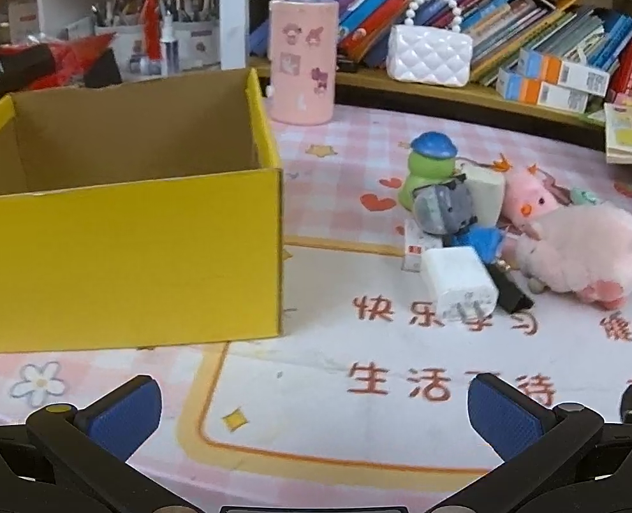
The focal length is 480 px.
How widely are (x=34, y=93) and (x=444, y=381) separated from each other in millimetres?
426

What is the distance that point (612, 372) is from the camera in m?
0.28

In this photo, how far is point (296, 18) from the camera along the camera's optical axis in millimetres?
525

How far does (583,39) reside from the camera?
0.64 meters

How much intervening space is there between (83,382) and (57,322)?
0.04m

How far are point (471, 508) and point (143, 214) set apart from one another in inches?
8.35

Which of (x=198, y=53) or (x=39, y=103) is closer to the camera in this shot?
(x=39, y=103)

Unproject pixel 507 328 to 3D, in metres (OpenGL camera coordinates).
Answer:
(0.138, -0.051, -0.320)

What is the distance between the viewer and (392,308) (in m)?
0.33

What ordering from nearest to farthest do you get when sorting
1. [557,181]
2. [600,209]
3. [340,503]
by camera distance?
[340,503] → [600,209] → [557,181]

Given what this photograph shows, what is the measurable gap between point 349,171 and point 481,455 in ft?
1.11

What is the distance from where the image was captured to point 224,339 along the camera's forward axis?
296mm

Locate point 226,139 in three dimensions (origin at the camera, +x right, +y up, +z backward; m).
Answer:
(-0.089, 0.116, -0.461)

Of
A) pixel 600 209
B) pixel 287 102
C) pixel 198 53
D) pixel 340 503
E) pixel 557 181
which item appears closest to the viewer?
pixel 340 503

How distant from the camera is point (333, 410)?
0.26 meters

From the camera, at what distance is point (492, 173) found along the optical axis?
40.6 cm

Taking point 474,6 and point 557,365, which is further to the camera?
point 474,6

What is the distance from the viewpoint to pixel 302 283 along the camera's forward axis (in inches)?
13.76

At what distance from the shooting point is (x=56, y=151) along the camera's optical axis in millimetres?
416

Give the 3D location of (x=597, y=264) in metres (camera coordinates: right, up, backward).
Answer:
(0.201, -0.005, -0.298)

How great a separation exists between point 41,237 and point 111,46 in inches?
26.00

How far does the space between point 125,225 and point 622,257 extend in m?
0.32

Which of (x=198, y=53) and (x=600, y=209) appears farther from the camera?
(x=198, y=53)
